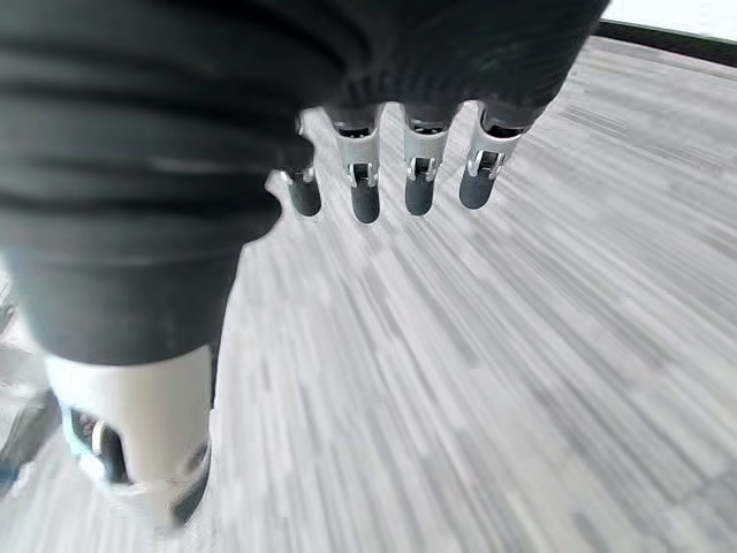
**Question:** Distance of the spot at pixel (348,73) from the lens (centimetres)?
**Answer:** 6.3 centimetres

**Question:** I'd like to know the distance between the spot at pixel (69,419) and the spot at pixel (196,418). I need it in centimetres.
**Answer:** 2.5 centimetres

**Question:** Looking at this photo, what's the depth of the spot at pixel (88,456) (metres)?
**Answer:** 0.050 metres

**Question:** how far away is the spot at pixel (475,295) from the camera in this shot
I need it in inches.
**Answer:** 31.5 inches

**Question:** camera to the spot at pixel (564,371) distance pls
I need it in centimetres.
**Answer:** 63.3 centimetres

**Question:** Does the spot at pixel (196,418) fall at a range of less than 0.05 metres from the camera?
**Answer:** nope

